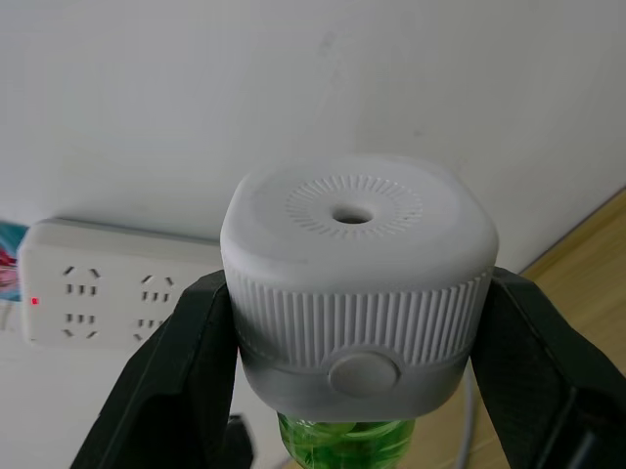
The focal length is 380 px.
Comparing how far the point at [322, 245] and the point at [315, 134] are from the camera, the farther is the point at [315, 134].
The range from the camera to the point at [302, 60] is 7.4 in.
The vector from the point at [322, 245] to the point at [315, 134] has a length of 6.3 in.
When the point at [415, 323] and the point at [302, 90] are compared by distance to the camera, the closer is the point at [415, 323].
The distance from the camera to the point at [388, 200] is 3.4 in.
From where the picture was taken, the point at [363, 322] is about 2.7 in away.
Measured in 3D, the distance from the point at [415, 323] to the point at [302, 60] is 6.3 in.
